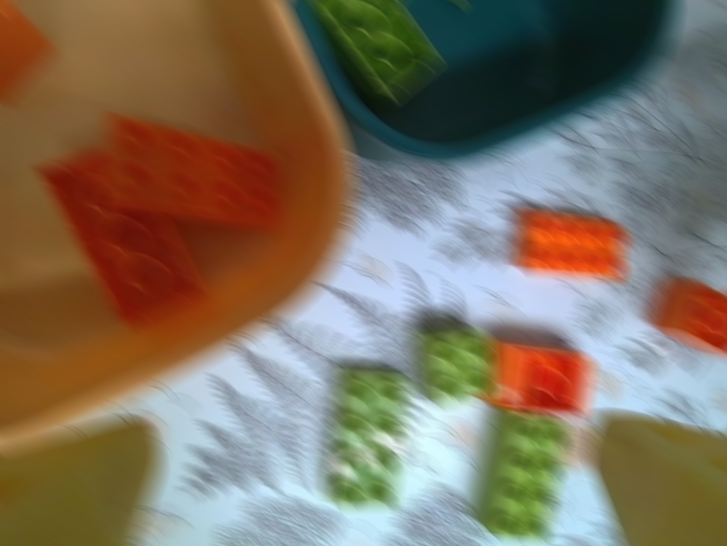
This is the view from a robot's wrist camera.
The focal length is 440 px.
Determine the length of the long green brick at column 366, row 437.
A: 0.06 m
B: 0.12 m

A

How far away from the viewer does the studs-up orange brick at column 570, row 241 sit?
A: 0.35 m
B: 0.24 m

B

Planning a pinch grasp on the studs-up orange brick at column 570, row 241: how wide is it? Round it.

0.03 m

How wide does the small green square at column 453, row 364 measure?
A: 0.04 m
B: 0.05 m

A

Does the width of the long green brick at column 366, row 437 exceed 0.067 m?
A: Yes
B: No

B

